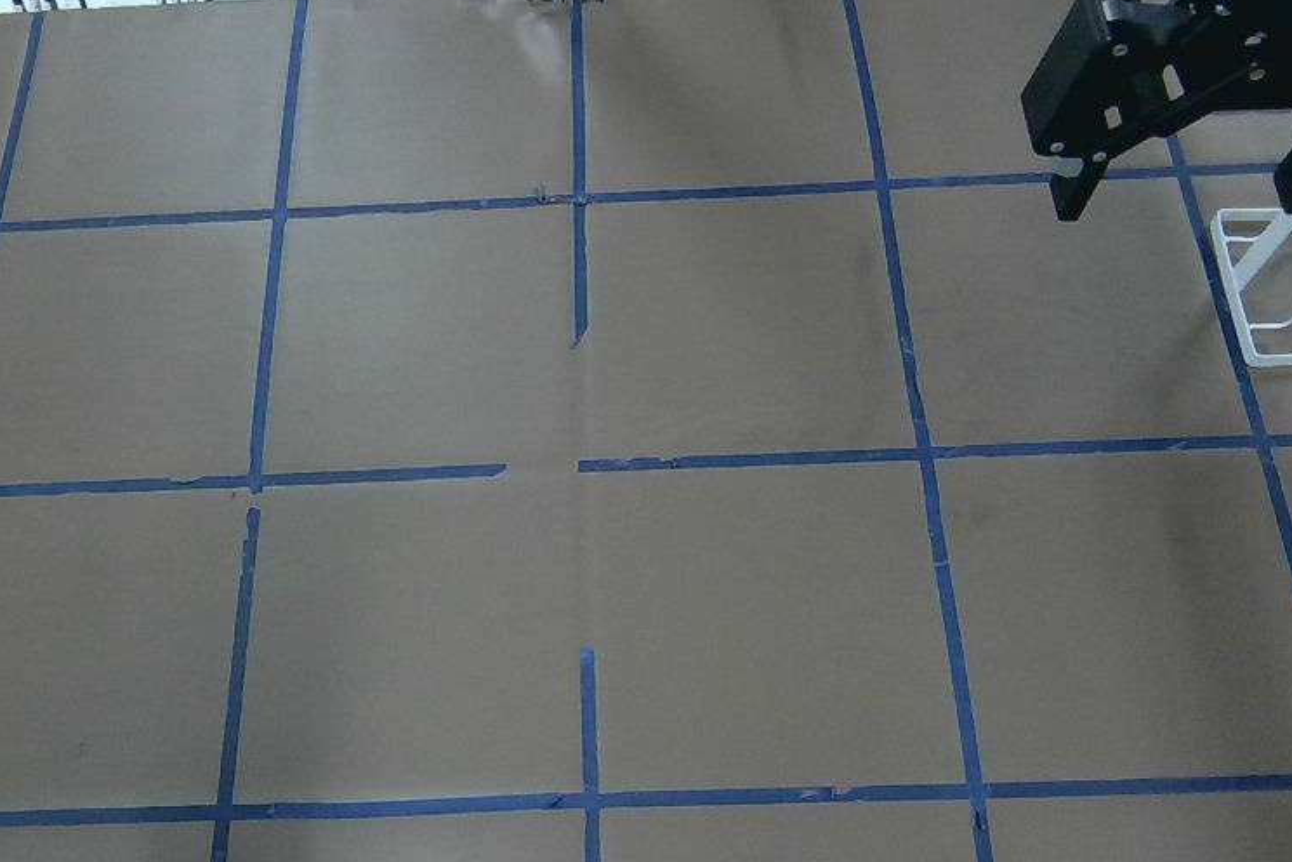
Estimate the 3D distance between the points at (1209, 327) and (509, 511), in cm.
53.7
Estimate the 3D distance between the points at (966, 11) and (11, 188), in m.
0.827
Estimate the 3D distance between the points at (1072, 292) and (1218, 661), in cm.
29.1
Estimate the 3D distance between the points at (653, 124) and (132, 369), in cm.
46.4
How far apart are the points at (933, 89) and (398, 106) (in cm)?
44.8
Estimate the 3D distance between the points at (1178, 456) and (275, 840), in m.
0.676
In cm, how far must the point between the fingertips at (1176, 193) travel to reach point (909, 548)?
38.3
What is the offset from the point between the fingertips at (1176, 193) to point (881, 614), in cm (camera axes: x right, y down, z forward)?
-3.3, 20.7, 32.9
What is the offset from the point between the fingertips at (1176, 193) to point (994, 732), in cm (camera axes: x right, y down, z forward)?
3.1, 28.1, 29.4
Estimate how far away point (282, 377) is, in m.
0.932
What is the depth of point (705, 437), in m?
0.886
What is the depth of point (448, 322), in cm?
94.3
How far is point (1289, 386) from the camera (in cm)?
87.5
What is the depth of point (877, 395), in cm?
89.5
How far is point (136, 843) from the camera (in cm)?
79.3
